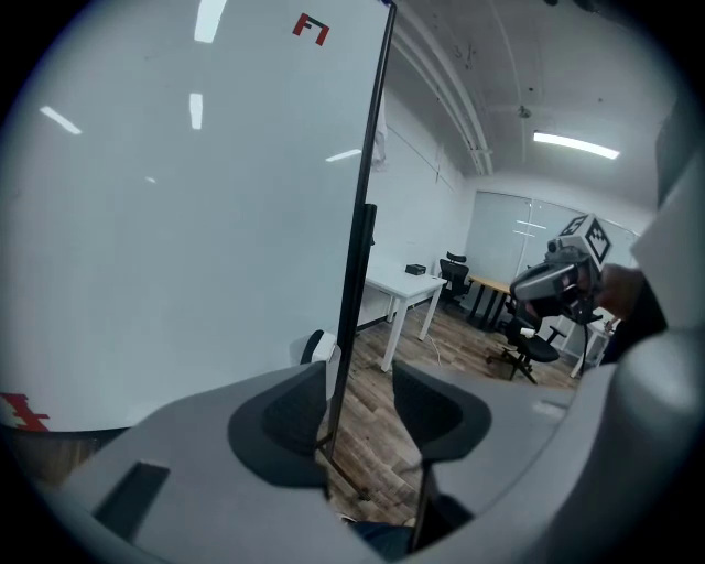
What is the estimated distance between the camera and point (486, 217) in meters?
2.715

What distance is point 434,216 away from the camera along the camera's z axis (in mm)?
2333

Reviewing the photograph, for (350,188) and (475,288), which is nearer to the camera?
(350,188)

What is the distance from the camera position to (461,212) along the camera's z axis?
3.041m

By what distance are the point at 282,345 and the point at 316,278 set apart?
116 mm

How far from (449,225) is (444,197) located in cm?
63.0

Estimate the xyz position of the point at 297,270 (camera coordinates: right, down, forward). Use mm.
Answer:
(-75, -15, 215)

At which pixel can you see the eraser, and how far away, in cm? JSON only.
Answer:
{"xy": [318, 348], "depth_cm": 22.1}

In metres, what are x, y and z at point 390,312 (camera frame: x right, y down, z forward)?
(0.494, 0.423, 2.214)

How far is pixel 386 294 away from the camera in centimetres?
205.3

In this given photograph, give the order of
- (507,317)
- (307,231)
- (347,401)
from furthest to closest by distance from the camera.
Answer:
(507,317) > (347,401) > (307,231)

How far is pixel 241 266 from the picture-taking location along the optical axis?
6.44 inches

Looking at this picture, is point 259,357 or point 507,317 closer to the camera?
point 259,357

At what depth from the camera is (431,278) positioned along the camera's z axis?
5.649 feet

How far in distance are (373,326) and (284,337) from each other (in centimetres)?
191.8

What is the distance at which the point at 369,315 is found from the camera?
197.5cm

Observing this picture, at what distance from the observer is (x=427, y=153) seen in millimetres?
1798

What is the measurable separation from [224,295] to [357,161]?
255 millimetres
